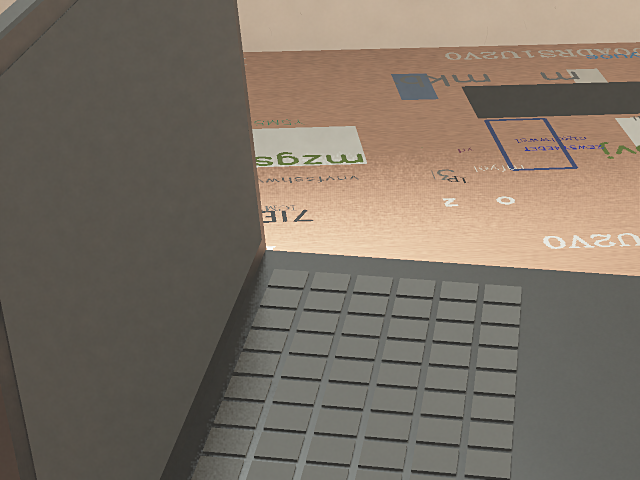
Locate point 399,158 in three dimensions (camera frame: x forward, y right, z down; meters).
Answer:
(0.831, 0.044, -0.045)

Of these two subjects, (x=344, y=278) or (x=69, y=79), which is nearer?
(x=69, y=79)

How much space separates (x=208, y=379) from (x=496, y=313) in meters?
0.132

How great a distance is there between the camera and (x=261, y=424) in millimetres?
565

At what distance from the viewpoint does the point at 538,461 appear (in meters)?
0.543

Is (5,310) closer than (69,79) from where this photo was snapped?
Yes

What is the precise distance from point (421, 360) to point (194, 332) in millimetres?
97

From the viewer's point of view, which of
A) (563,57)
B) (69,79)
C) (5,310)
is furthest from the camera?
(563,57)

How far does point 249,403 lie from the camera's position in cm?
57.6

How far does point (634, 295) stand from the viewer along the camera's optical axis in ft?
2.166

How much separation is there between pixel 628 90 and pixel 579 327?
0.336 meters

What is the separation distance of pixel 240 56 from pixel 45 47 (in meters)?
0.245

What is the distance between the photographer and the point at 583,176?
2.657 feet

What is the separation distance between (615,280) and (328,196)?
17.4 centimetres

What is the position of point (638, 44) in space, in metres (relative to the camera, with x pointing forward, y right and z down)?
(1.014, 0.215, -0.132)

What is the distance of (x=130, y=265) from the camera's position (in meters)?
0.489

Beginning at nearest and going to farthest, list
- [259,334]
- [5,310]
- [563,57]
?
[5,310]
[259,334]
[563,57]

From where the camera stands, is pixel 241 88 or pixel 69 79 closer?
pixel 69 79

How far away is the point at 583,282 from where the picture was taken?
0.671m

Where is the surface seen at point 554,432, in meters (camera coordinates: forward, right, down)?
(0.561, 0.087, 0.072)

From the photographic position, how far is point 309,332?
2.062 feet

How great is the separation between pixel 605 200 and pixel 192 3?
0.294m

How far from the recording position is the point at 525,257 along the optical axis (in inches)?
28.37
